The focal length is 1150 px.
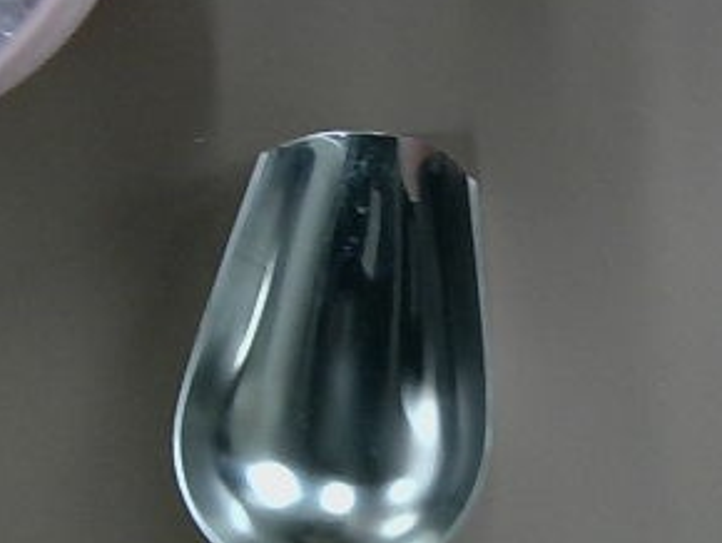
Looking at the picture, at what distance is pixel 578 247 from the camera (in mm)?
383

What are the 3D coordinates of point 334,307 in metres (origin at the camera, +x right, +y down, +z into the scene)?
(-0.008, 0.012, 0.373)

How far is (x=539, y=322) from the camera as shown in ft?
1.267

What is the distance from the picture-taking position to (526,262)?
386 millimetres

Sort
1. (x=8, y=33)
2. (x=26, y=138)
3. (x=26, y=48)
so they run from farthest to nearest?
(x=26, y=138) → (x=8, y=33) → (x=26, y=48)

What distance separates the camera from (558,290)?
0.385 metres

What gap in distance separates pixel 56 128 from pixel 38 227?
0.034m

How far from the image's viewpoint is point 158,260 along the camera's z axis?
1.320 ft

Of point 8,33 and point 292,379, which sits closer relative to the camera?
point 8,33

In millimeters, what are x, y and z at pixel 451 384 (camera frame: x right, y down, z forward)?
(29, 37, 371)

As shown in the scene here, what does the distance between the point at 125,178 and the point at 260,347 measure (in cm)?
8.0

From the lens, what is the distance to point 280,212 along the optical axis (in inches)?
14.78

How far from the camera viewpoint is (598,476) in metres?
0.386

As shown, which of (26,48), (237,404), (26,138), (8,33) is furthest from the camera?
(26,138)

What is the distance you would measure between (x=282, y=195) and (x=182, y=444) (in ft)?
0.278

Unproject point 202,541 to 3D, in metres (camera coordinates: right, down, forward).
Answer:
(-0.055, 0.094, 0.404)

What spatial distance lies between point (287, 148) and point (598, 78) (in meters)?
0.105

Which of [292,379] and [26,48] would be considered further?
[292,379]

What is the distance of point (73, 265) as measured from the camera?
0.406 meters

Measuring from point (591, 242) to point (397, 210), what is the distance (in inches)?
2.62

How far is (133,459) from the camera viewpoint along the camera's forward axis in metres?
0.406

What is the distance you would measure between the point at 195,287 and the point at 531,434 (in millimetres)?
125
